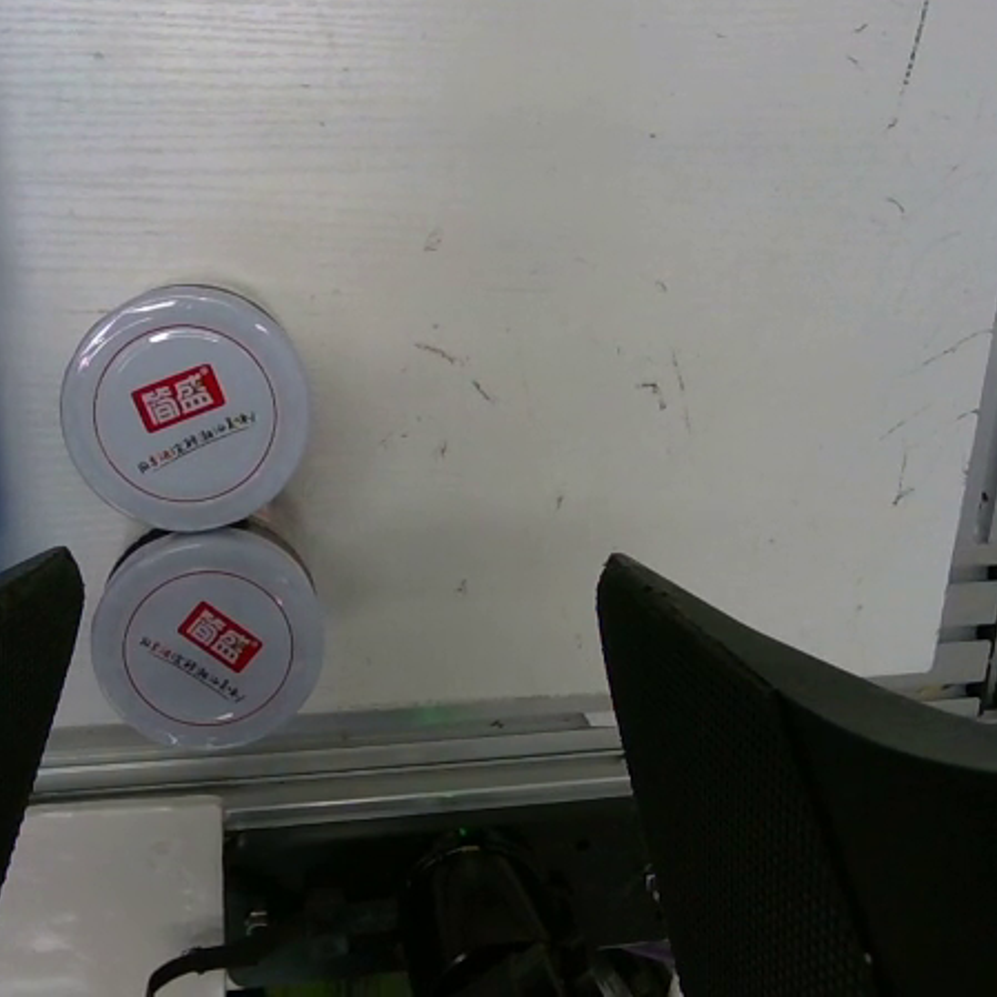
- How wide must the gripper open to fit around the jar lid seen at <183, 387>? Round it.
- I'd estimate 6 centimeters.
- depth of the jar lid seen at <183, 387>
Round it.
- It's roughly 21 centimeters from the lens.
